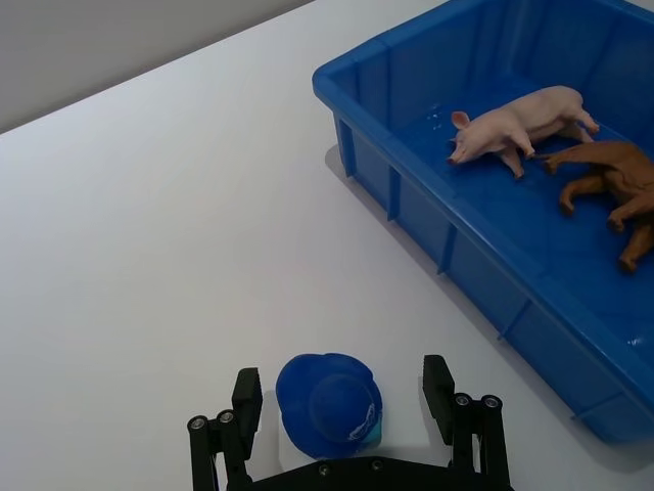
Question: Estimate how far from the lens the small blue cap at x=329, y=406 is.
Options: 156 millimeters | 90 millimeters
Answer: 156 millimeters

Question: Camera distance of point x=175, y=450?
Options: 195 millimeters | 401 millimeters | 827 millimeters | 1705 millimeters
Answer: 195 millimeters

Question: Tell me the distance from the camera to point x=589, y=189.
Options: 233 millimeters | 114 millimeters
Answer: 233 millimeters

Question: Report the depth difference of point x=284, y=34 with respect to point x=602, y=192.
Options: 150 millimeters | 302 millimeters
Answer: 150 millimeters

